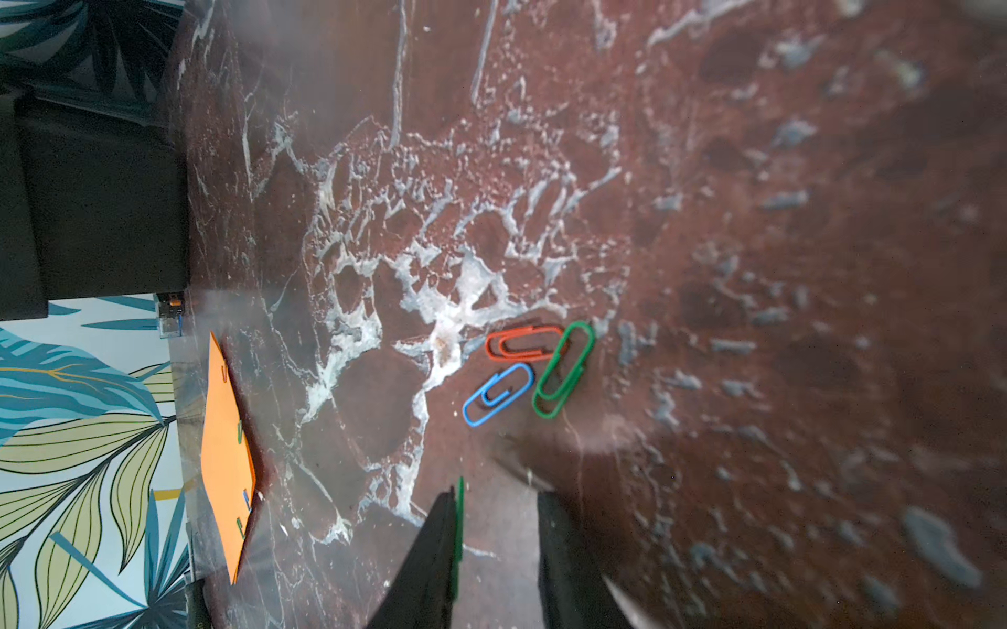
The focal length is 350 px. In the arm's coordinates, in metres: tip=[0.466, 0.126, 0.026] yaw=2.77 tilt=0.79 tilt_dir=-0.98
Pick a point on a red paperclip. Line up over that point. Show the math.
Red paperclip: pixel (526, 355)
Where the gripper would land: (522, 492)
Error right in the picture ≈ 0.003 m
Error up in the picture ≈ 0.039 m
Picture right, in the arm's axes = (cos(yaw), sin(yaw)) = (cos(2.77), sin(2.77)) = (-0.932, 0.363)
Picture up, in the arm's axes = (-sin(yaw), cos(yaw)) = (-0.363, -0.932)
Move = error right × picture right + error up × picture up = 0.003 × (-0.932, 0.363) + 0.039 × (-0.363, -0.932) = (-0.017, -0.035) m
Target = tip + move = (0.466, 0.126) + (-0.017, -0.035) = (0.449, 0.091) m
Distance to move = √((-0.017)² + (-0.035)²) = 0.039 m
Already lined up (within 0.02 m)? 0.039 ≥ 0.02, so no
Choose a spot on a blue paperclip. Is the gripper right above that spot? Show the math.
Blue paperclip: pixel (509, 396)
Where the gripper would land: (522, 492)
Error right in the picture ≈ -0.005 m
Error up in the picture ≈ 0.026 m
Picture right, in the arm's axes = (cos(yaw), sin(yaw)) = (cos(2.77), sin(2.77)) = (-0.932, 0.363)
Picture up, in the arm's axes = (-sin(yaw), cos(yaw)) = (-0.363, -0.932)
Move = error right × picture right + error up × picture up = -0.005 × (-0.932, 0.363) + 0.026 × (-0.363, -0.932) = (-0.005, -0.026) m
Target = tip + move = (0.466, 0.126) + (-0.005, -0.026) = (0.461, 0.100) m
Distance to move = √((-0.005)² + (-0.026)²) = 0.026 m
Lined up (within 0.02 m)? 0.026 ≥ 0.02, so no
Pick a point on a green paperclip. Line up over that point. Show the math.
Green paperclip: pixel (561, 394)
Where the gripper would land: (522, 492)
Error right in the picture ≈ 0.014 m
Error up in the picture ≈ 0.030 m
Picture right, in the arm's axes = (cos(yaw), sin(yaw)) = (cos(2.77), sin(2.77)) = (-0.932, 0.363)
Picture up, in the arm's axes = (-sin(yaw), cos(yaw)) = (-0.363, -0.932)
Move = error right × picture right + error up × picture up = 0.014 × (-0.932, 0.363) + 0.030 × (-0.363, -0.932) = (-0.024, -0.023) m
Target = tip + move = (0.466, 0.126) + (-0.024, -0.023) = (0.442, 0.103) m
Distance to move = √((-0.024)² + (-0.023)²) = 0.033 m
Already lined up (within 0.02 m)? 0.033 ≥ 0.02, so no
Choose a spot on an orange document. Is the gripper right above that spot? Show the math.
Orange document: pixel (228, 473)
Where the gripper would land: (522, 492)
Error right in the picture ≈ -0.348 m
Error up in the picture ≈ -0.108 m, after correcting for the viewing angle (in raw pixels, the point is above the landing spot)
Picture right, in the arm's axes = (cos(yaw), sin(yaw)) = (cos(2.77), sin(2.77)) = (-0.932, 0.363)
Picture up, in the arm's axes = (-sin(yaw), cos(yaw)) = (-0.363, -0.932)
Move = error right × picture right + error up × picture up = -0.348 × (-0.932, 0.363) + (-0.108) × (-0.363, -0.932) = (0.364, -0.026) m
Target = tip + move = (0.466, 0.126) + (0.364, -0.026) = (0.830, 0.100) m
Distance to move = √(0.364² + (-0.026)²) = 0.365 m
Lined up (within 0.02 m)? 0.365 ≥ 0.02, so no
